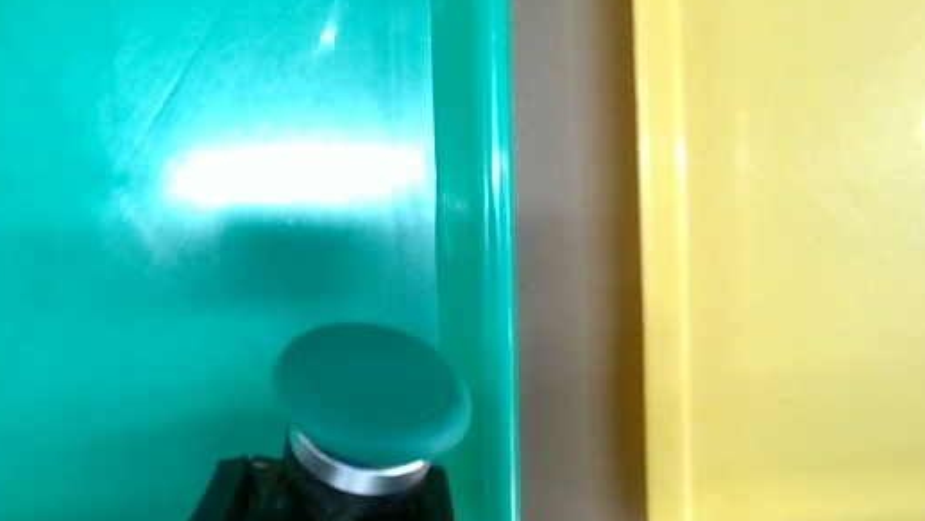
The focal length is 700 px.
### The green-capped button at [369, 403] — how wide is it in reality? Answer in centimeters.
3.7 cm

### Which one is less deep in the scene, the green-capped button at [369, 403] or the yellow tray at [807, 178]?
The green-capped button

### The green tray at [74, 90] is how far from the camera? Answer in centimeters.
22.5 cm

